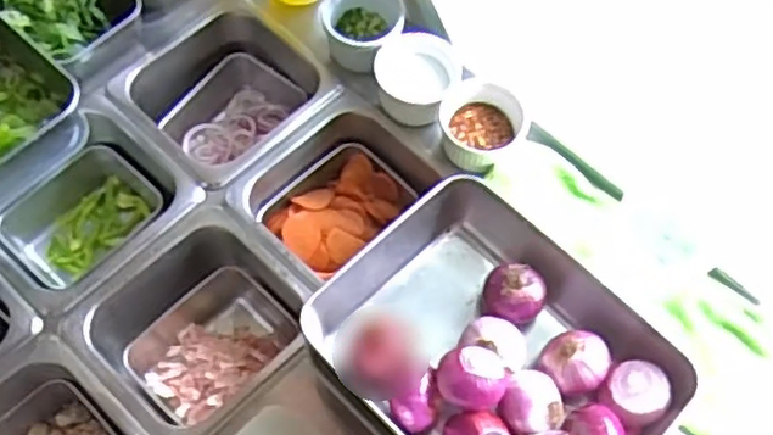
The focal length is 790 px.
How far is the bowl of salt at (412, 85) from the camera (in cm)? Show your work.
Opposite edges: (417, 31), (417, 127)
True span: about 9.0 cm
Span in pixels = 127 - 31 = 96 px
Depth = focal length * true span / span in pixels = 790 * 9.0 / 96 = 74.1 cm
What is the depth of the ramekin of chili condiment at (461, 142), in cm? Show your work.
Opposite edges: (481, 78), (481, 173)
True span: about 8.9 cm
Span in pixels = 173 - 78 = 95 px
Depth = focal length * true span / span in pixels = 790 * 8.9 / 95 = 74.0 cm
